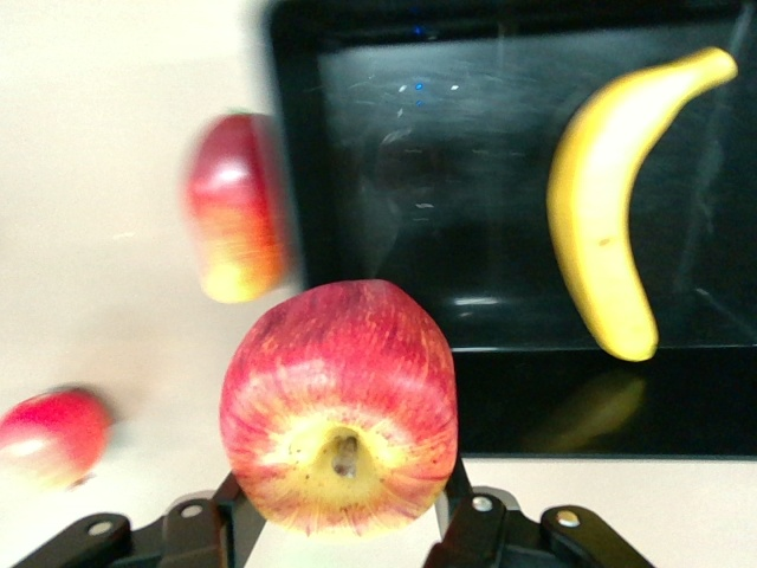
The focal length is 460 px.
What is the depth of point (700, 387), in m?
0.30
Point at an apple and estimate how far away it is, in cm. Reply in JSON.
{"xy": [340, 408], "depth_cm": 11.2}
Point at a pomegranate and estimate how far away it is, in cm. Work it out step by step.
Pixel: (50, 436)
Edges: (56, 391), (56, 488)
Size in the image = 488 - 391 = 97 px
Real size ≈ 7.7 cm
Depth = focal length * real size / size in the image = 460 * 7.7 / 97 = 36.5 cm
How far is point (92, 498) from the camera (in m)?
0.47
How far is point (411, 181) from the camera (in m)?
0.30
